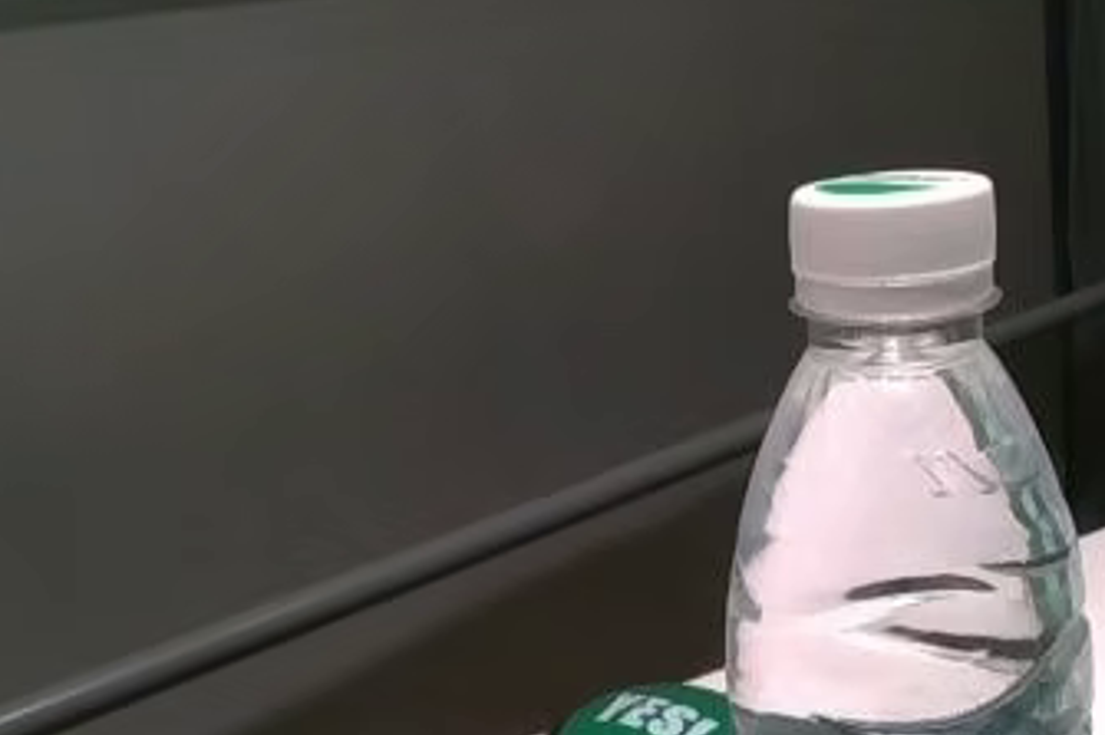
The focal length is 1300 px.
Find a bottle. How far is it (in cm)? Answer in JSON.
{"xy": [908, 624], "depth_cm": 20.2}
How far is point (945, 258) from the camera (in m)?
0.198
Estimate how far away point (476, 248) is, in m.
0.955
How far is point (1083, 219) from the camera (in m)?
1.366
